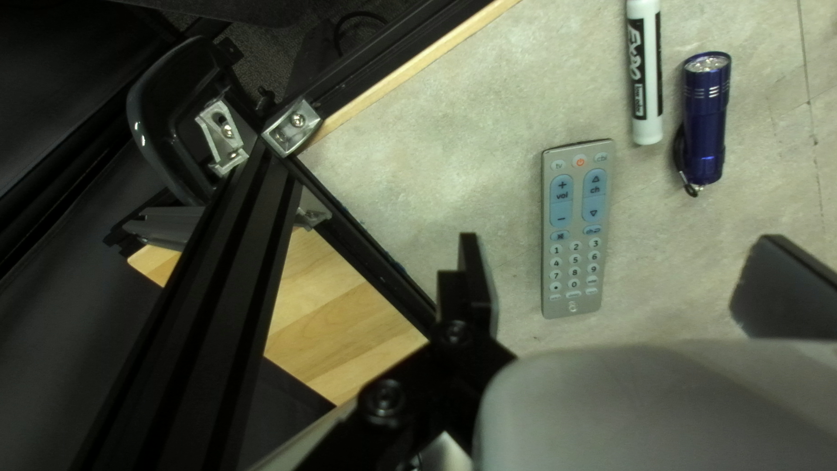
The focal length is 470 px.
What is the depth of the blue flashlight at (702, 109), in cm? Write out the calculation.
Actual span: about 9.8 cm
Endpoints: (695, 196), (707, 52)
Span in pixels = sqrt((707 - 695)^2 + (196 - 52)^2) = 144 px
Depth = focal length * actual span / span in pixels = 470 * 9.8 / 144 = 32.0 cm
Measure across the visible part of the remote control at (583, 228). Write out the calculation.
Actual span: about 4.8 cm
Endpoints: (542, 228), (607, 228)
Span in pixels = 607 - 542 = 65 px
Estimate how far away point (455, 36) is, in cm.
27.1
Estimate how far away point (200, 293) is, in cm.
17.8
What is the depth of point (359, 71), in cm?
28.3
